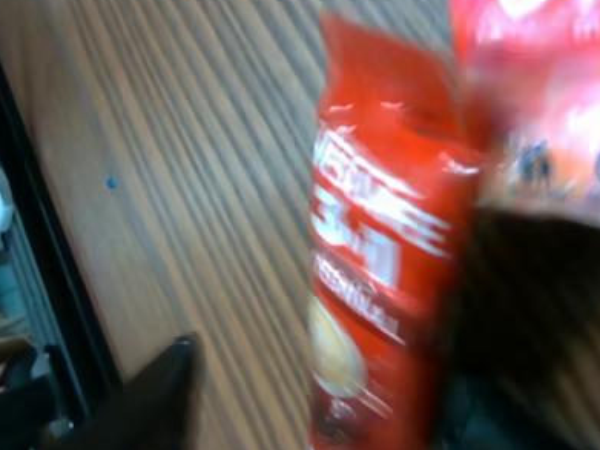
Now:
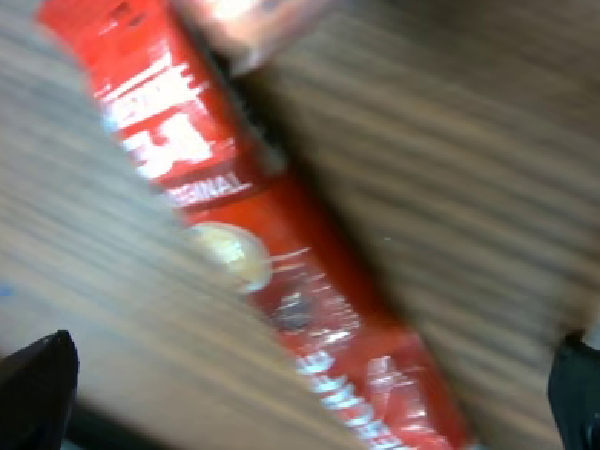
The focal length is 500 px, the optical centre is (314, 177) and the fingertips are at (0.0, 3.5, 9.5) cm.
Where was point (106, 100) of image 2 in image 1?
[328, 136]
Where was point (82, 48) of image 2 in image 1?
[344, 83]
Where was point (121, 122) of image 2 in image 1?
[325, 167]
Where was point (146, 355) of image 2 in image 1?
[173, 303]
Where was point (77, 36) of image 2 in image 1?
[348, 71]
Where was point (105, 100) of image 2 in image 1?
[327, 135]
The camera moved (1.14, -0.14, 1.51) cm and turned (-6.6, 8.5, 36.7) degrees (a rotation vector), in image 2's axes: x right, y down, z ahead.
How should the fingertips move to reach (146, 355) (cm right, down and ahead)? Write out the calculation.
In image 1: (173, 303)
Lens distortion: small
Corrected for the turn = (173, 303) rotated by (6.6, -8.5, -36.7) degrees = (189, 333)
Disparity in x = 189 - 146 = 43 px
Pixels from centre = 189 - 314 = -125 px
Depth = (focal length * move right - pixels from centre * move ahead) / disparity = (500 * 1.14 - (-125) * 1.51) / 43 = (570 - (-188.75)) / 43 = 758.75 / 43 = 17.6 cm
Right of the camera = (x - centre x) * depth / focal length = (146 - 314) * 17.6 / 500 = -5.9 cm
Down from the camera = (y - centre y) * depth / focal length = (355 - 177) * 17.6 / 500 = 6.3 cm
Offset = (right, down, depth) - fingertips = (-5.9, 6.3, 17.6) - (0.0, 3.5, 9.5) = (-5.9, 2.8, 8.1) cm
Between the fingers? no
